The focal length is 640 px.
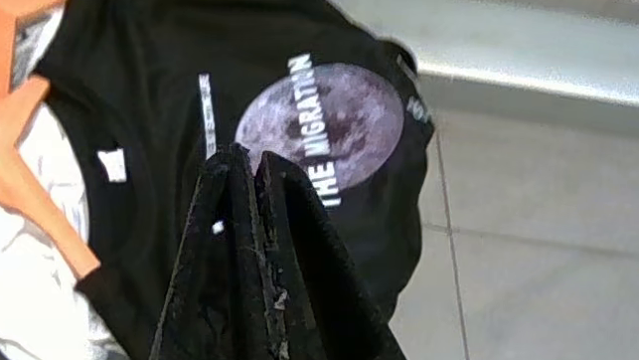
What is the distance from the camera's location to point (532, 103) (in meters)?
1.138

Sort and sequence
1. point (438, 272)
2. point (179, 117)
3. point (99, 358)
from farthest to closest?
1. point (438, 272)
2. point (179, 117)
3. point (99, 358)

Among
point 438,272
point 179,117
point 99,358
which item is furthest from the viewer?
point 438,272

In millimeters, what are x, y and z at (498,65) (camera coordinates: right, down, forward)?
(274, -181, 1082)

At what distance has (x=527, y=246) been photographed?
3.370 ft

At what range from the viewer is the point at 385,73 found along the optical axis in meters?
0.555

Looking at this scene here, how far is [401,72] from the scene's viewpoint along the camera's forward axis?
0.559m

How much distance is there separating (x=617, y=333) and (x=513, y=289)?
15.1 centimetres

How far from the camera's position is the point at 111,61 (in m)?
0.553

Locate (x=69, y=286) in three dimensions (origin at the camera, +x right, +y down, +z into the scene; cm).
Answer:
(-18.3, 7.8, 45.1)

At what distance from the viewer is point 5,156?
0.478m

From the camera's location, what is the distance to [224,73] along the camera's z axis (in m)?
0.571

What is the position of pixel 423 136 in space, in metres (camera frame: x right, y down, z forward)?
(0.077, -0.033, 0.515)

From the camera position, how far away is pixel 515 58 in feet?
3.513

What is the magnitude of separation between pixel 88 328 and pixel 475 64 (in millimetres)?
805

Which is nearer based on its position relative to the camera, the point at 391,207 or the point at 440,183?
the point at 391,207

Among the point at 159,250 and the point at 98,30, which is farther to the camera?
the point at 98,30

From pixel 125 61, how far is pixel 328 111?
0.186 metres

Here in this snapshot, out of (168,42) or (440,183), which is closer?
(168,42)

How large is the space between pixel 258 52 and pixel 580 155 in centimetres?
74.7

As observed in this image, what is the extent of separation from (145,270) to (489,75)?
30.38 inches

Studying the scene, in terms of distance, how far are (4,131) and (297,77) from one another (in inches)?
9.87

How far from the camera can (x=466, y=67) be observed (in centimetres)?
108.3
